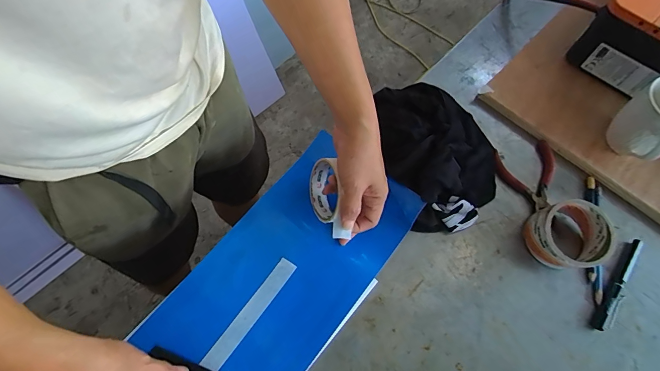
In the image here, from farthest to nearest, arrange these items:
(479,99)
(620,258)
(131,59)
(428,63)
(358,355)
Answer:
(428,63)
(479,99)
(620,258)
(358,355)
(131,59)

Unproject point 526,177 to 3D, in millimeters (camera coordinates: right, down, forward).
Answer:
(294, -12, 523)

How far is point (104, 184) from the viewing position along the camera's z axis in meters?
0.447

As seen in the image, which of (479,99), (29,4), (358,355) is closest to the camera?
(29,4)

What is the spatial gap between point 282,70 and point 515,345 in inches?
54.62

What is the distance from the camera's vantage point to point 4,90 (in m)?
0.217

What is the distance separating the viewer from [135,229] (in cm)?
53.7

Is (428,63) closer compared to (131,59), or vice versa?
(131,59)

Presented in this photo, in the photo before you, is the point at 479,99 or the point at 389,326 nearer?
the point at 389,326

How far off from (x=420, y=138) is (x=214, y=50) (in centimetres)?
30.6

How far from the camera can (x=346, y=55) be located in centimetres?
36.4

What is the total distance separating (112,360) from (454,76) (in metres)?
0.619

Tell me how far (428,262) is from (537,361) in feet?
0.561

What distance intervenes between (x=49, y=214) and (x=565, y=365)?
2.244 feet

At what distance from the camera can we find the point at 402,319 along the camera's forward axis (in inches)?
17.84

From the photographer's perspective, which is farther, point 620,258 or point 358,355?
point 620,258

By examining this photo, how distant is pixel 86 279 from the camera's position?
1187 mm

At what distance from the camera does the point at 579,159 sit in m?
0.522

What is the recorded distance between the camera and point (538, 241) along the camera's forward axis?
453 millimetres

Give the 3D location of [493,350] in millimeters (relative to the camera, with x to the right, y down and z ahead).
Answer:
(203, 205, 433)

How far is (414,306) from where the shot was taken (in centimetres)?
45.8

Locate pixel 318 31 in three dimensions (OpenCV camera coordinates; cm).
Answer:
(-1.1, -15.4, 34.8)

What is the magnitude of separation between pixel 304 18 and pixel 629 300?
0.528m
